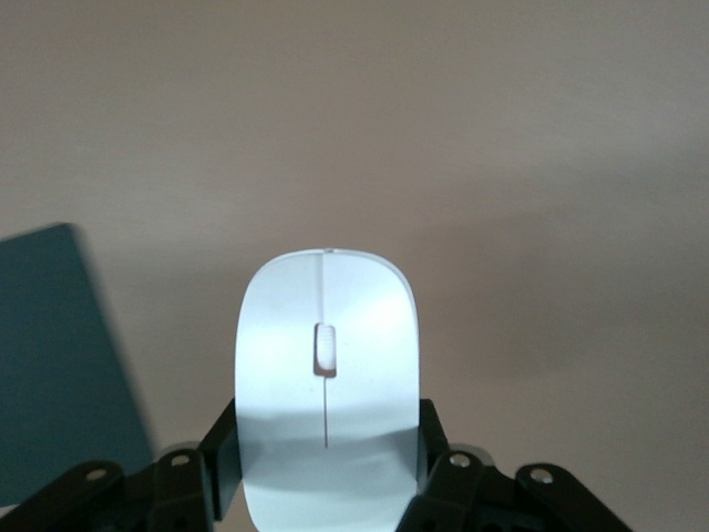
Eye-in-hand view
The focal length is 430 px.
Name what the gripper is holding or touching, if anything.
A white computer mouse
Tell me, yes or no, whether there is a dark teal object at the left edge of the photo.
Yes, a dark teal flat object is at the left edge.
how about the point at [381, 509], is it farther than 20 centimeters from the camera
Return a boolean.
false
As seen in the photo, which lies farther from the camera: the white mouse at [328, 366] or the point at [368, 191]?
the point at [368, 191]
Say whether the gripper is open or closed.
The gripper is partly open, with its jaws apart on either side of an object.
